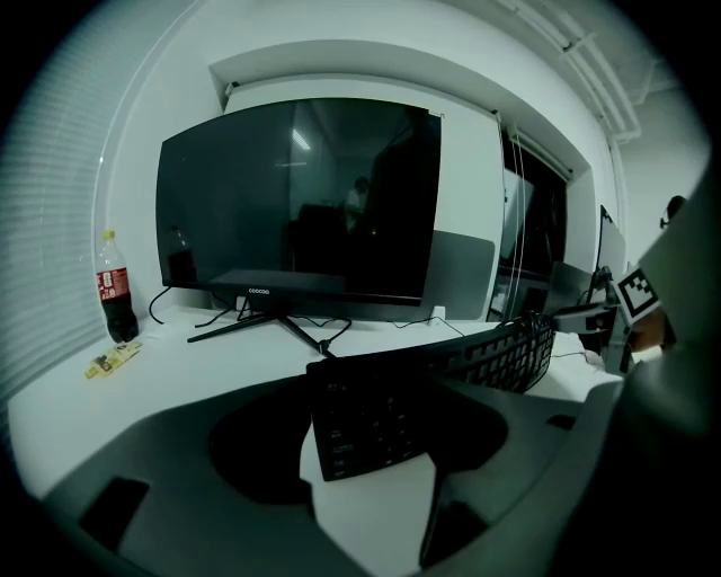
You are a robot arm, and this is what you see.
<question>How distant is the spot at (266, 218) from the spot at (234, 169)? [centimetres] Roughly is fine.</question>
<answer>12 centimetres</answer>
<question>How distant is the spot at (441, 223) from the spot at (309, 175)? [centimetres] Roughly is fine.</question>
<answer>53 centimetres</answer>
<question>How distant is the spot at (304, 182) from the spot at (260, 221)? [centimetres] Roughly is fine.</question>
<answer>10 centimetres</answer>
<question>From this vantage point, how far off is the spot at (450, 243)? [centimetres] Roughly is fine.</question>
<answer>39 centimetres</answer>
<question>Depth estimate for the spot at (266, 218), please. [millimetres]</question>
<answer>256 millimetres</answer>
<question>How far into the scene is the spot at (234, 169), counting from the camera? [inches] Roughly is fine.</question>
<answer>9 inches</answer>
